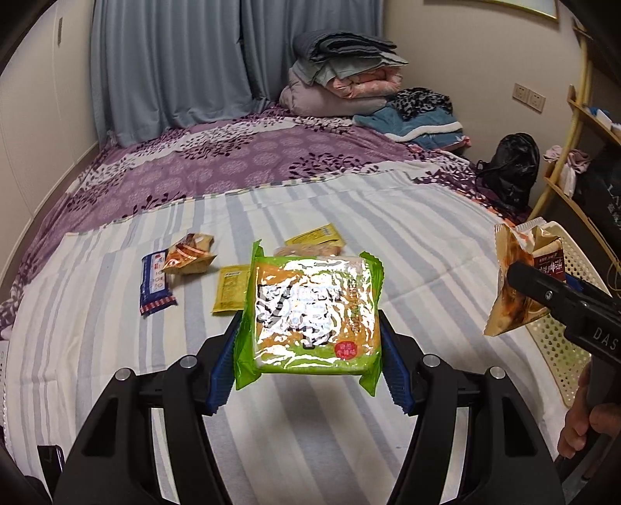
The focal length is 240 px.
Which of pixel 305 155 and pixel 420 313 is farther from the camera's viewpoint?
pixel 305 155

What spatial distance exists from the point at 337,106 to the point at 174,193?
97.3cm

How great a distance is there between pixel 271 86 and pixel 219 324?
4.795ft

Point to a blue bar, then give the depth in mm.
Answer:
[155, 283], 276 mm

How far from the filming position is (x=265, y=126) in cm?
105.2

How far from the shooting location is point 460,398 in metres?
0.059

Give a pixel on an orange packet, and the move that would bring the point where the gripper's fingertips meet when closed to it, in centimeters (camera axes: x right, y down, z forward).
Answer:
(190, 253), offset (-16.3, -3.7, 17.5)

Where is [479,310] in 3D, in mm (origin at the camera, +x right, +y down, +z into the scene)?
(238, 78, 263)

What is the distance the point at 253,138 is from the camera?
36.45 inches

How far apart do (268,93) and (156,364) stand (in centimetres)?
146.4

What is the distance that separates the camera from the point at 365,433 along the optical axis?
0.174 m

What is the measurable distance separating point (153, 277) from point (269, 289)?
267 mm

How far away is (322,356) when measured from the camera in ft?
0.301

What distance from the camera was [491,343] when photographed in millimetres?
226

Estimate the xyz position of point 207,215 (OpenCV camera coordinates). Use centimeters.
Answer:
(-23.6, -9.2, 52.3)

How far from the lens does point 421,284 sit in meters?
0.301

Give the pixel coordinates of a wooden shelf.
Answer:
[574, 134]

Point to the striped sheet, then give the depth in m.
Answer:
[117,349], 0.217 m

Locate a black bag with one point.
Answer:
(512, 166)

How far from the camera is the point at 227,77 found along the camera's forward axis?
1.006 metres

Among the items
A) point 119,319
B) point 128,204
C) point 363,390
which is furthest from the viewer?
point 128,204

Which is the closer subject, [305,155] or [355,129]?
[305,155]
